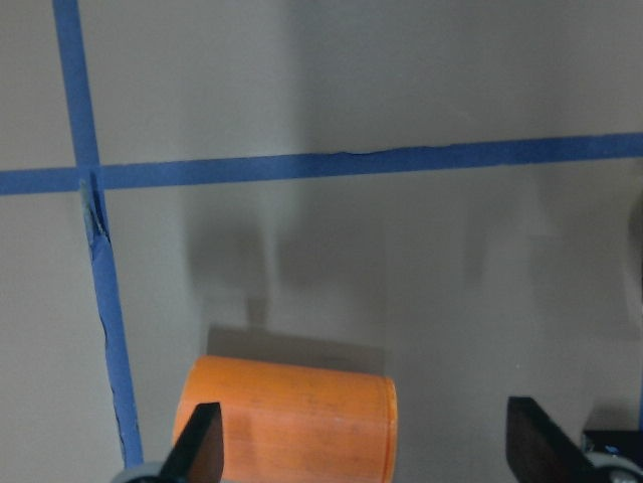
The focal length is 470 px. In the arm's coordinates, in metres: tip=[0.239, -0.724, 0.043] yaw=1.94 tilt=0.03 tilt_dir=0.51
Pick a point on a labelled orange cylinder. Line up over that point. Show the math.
Labelled orange cylinder: at (302, 425)
Going straight down, the gripper lands at: (356, 385)
Error right in the picture ~ -0.020 m
Error up in the picture ~ -0.010 m
Picture right, in the arm's axes = (cos(yaw), sin(yaw)) = (cos(1.94), sin(1.94)) = (-0.361, 0.933)
Picture up, in the arm's axes = (-sin(yaw), cos(yaw)) = (-0.933, -0.361)
Move = error right * picture right + error up * picture up = -0.020 * (-0.361, 0.933) + (-0.010) * (-0.933, -0.361) = (0.017, -0.015) m
New position = tip + move = (0.239, -0.724) + (0.017, -0.015) = (0.256, -0.739) m
Distance to move = sqrt(0.017**2 + (-0.015)**2) = 0.023 m
Lined up to begin with (within 0.02 m)? 0.023 >= 0.02, so no
